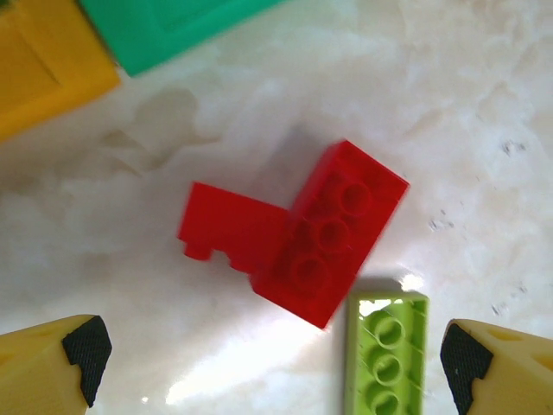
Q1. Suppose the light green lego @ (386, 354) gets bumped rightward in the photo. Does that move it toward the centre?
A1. no

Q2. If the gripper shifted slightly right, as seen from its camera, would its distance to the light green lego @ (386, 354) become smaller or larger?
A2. smaller

